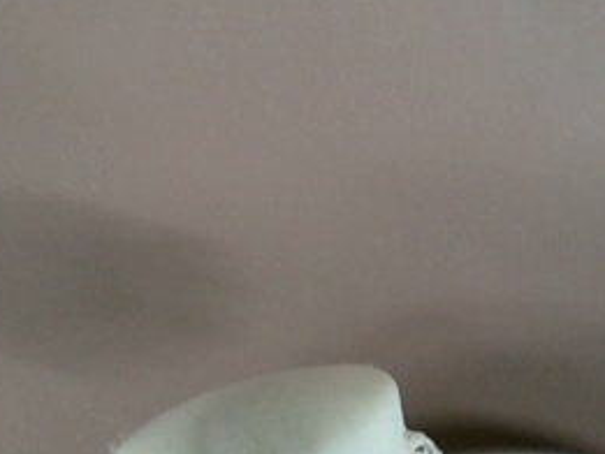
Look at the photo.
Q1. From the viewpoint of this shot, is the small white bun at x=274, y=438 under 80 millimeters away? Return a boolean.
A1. False

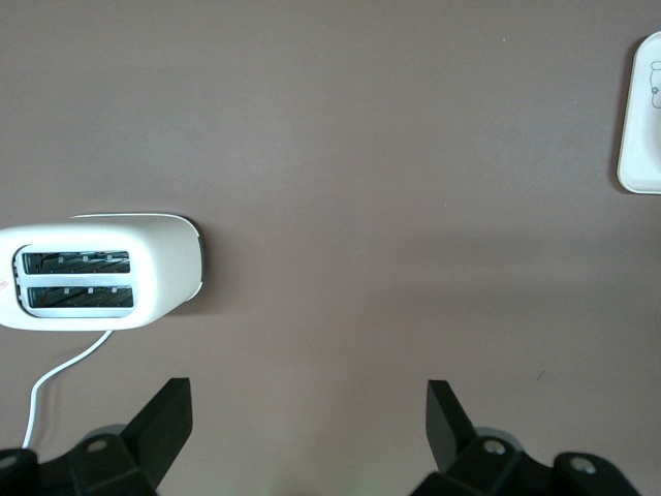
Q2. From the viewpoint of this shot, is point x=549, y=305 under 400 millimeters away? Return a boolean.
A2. False

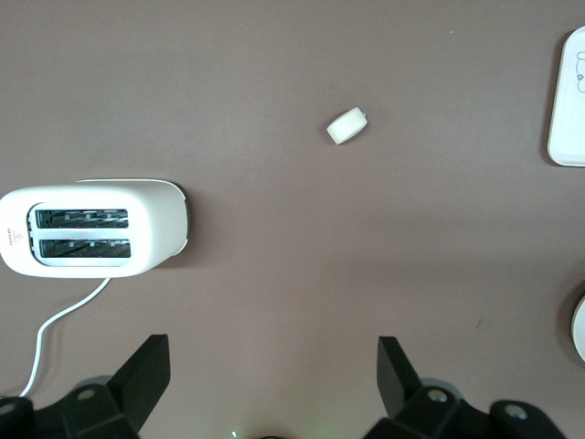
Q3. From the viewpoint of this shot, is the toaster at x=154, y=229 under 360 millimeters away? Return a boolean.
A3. False

